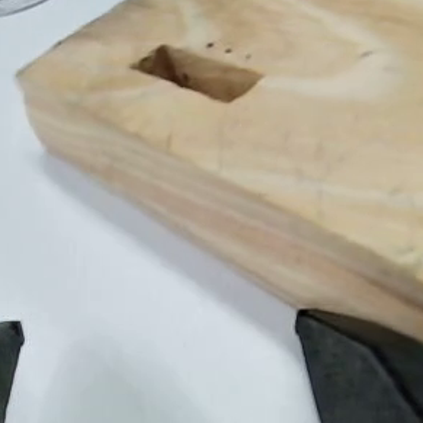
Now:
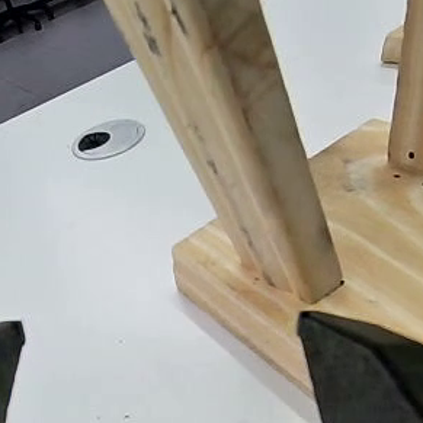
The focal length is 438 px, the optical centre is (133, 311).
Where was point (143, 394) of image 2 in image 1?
out of view
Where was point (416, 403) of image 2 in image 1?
on the gripper
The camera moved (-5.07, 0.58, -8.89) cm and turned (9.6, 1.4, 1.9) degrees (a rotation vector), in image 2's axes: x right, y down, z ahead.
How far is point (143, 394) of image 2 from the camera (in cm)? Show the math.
In image 1: out of view, so can't triangulate
Estimated depth ≈ 19.0 cm
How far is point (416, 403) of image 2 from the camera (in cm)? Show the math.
In image 1: it moves with the camera, so can't triangulate
Estimated depth ≈ 5.9 cm
